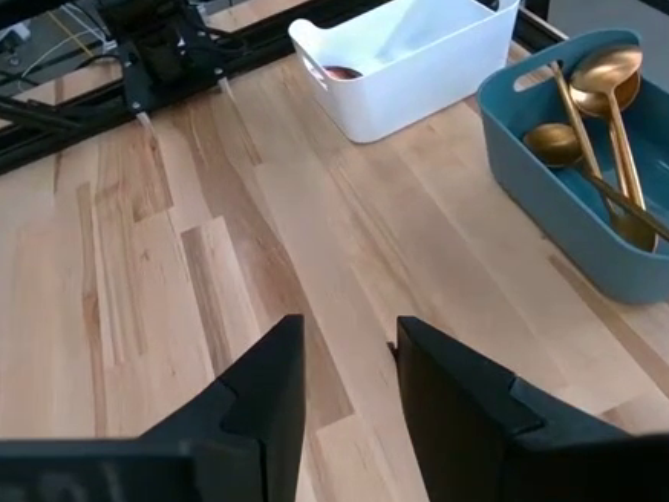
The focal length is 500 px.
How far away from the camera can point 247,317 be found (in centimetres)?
40.1

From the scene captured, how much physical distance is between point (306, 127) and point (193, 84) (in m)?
0.170

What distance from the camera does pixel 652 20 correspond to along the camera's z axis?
5.977 ft

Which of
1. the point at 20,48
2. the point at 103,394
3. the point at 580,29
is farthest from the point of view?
the point at 20,48

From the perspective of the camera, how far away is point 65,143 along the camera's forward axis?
0.592 meters

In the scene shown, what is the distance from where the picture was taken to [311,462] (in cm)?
32.5

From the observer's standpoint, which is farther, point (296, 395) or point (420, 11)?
point (420, 11)

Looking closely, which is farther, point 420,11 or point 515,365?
point 420,11

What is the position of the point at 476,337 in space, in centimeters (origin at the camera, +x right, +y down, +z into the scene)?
(10.0, 6.1, 35.6)

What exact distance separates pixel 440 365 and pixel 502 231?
34.7cm

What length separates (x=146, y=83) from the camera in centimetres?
60.0

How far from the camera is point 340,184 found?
18.54 inches

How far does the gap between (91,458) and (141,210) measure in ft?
1.653

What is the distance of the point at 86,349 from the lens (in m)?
0.410

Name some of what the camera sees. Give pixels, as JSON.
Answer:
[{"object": "white bin", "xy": [406, 42]}]

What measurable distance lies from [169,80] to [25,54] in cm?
253.3

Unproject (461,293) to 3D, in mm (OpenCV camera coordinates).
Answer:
(95, 32, 380)

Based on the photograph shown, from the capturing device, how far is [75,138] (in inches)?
23.33
